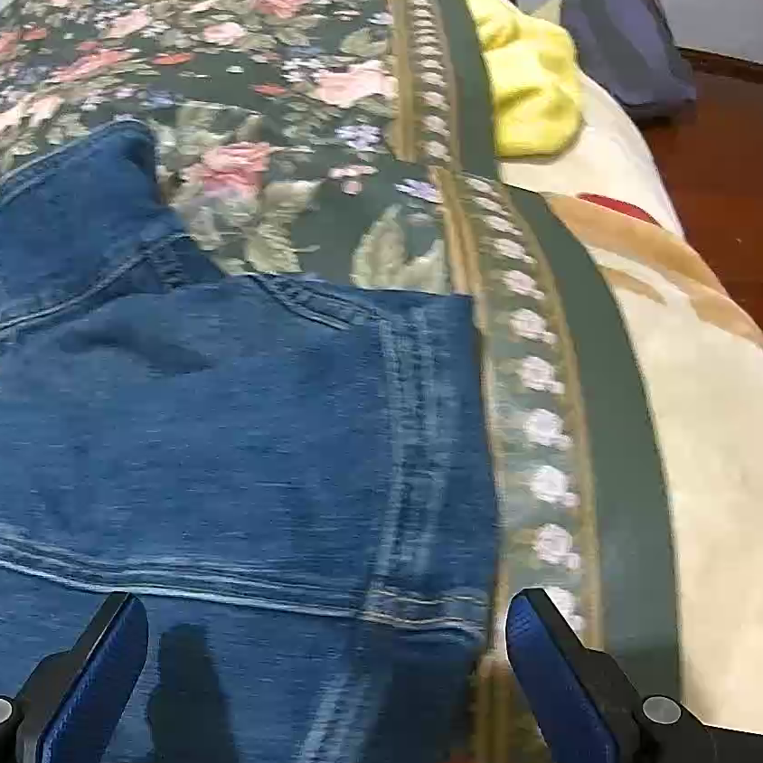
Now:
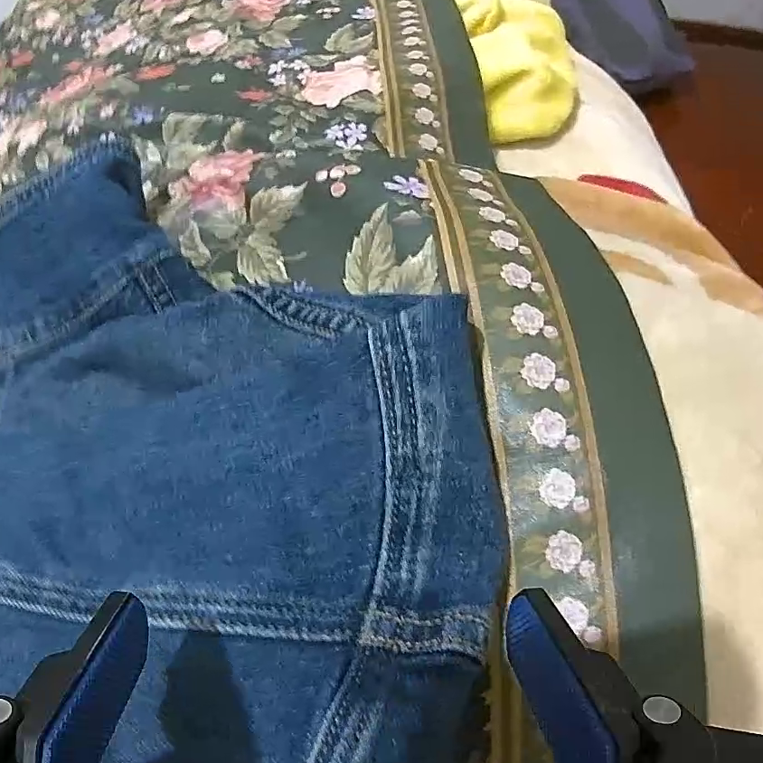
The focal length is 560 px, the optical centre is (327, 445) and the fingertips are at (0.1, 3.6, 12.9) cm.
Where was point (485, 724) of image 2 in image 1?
[471, 705]
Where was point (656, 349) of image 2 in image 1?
[648, 362]
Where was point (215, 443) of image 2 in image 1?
[225, 423]
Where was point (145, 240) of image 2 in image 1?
[158, 221]
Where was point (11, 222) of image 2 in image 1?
[23, 193]
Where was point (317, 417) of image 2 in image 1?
[328, 404]
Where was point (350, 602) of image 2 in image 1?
[354, 581]
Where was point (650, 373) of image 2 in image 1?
[639, 383]
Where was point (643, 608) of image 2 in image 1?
[626, 604]
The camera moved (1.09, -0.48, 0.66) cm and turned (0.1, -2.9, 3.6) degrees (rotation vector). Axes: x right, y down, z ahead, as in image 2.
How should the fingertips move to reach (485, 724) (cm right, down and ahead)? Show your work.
Same point in image 1: (471, 705)
Lens distortion: large, but it mostly cancels out here
Corrected for the turn = (471, 705) rotated by (-0.1, 2.9, -3.6) degrees = (518, 700)
Shift in x = 518 - 485 = 33 px
Pixels from centre = 518 - 327 = 191 px
Depth = (focal length * move right - pixels from centre * move ahead) / shift = (560 * 1.09 - 191 * 0.66) / 33 = (610.4 - 126.06) / 33 = 484.34 / 33 = 14.7 cm
Right of the camera ~ 4.7 cm
Down from the camera ~ 8.3 cm
Offset = (right, down, depth) - fingertips = (4.7, 8.3, 14.7) - (0.1, 3.6, 12.9) = (4.6, 4.7, 1.8) cm
If I closed now, would that point be between the fingertips? no
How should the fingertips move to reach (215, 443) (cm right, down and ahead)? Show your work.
Same point in image 1: (225, 423)
Lens distortion: small
Corrected for the turn = (225, 423) rotated by (-0.1, 2.9, -3.6) degrees = (253, 430)
Shift in x = 253 - 215 = 38 px
Pixels from centre = 253 - 327 = -74 px
Depth = (focal length * move right - pixels from centre * move ahead) / shift = (560 * 1.09 - (-74) * 0.66) / 38 = (610.4 - (-48.84)) / 38 = 659.24 / 38 = 17.3 cm
Right of the camera = (x - centre x) * depth / focal length = (215 - 327) * 17.3 / 560 = -3.5 cm
Down from the camera = (y - centre y) * depth / focal length = (443 - 445) * 17.3 / 560 = -0.1 cm
Offset = (right, down, depth) - fingertips = (-3.5, -0.1, 17.3) - (0.1, 3.6, 12.9) = (-3.6, -3.7, 4.4) cm
If I closed now, would that point be between the fingertips? no
